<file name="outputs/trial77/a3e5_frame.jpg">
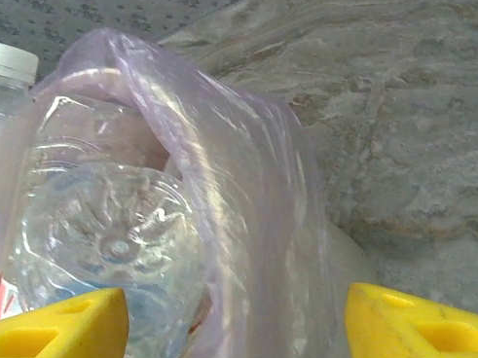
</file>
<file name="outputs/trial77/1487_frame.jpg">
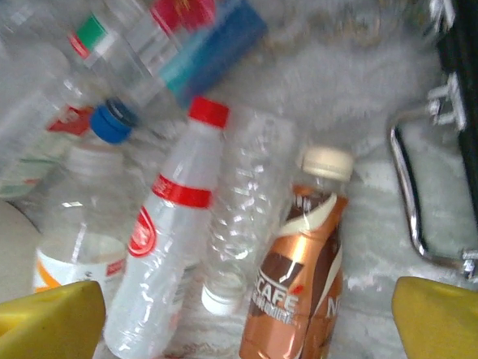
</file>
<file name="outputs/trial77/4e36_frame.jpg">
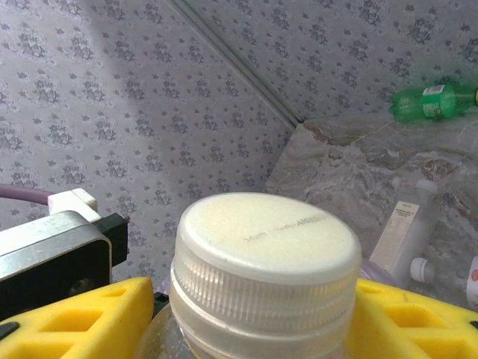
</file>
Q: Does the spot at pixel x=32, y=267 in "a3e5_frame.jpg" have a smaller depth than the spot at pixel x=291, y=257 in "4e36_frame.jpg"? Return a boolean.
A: false
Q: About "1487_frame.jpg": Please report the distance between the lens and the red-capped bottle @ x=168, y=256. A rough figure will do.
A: around 9 inches
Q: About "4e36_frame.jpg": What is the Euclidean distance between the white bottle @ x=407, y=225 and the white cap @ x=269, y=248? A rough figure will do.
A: around 18 inches
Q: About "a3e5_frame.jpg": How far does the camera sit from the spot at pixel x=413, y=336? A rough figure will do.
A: around 3 inches
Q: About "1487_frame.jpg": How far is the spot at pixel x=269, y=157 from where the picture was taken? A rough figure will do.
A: around 9 inches
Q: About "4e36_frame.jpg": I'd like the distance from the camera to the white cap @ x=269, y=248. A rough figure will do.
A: around 2 inches
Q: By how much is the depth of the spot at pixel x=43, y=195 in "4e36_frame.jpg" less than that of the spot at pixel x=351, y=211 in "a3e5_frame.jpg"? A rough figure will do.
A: 9 inches
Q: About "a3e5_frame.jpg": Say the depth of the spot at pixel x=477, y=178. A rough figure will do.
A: around 14 inches
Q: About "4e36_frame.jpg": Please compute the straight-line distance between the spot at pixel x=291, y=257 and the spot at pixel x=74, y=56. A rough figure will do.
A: around 28 inches
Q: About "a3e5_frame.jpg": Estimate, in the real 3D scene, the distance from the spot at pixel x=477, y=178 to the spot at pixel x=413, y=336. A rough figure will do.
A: around 14 inches
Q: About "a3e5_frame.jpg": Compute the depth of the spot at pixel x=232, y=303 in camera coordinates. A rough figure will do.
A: around 5 inches
